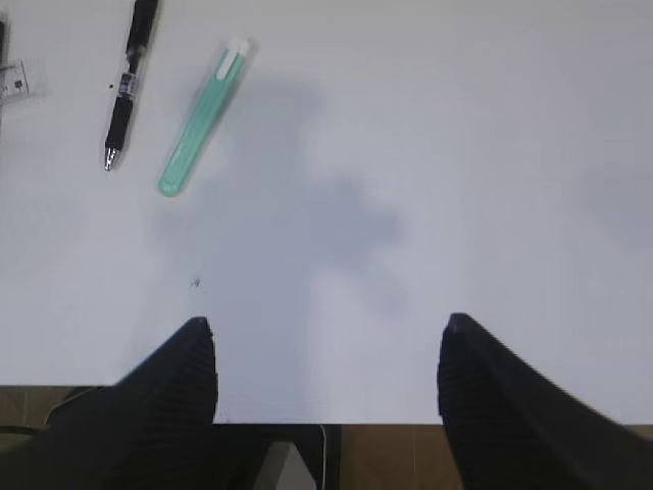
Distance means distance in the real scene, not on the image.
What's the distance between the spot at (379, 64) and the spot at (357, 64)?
1.6 cm
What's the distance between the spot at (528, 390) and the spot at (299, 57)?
33.0 cm
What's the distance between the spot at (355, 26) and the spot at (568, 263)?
22.7 cm
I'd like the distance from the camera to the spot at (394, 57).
36.8 cm
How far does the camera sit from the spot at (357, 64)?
36.8 cm
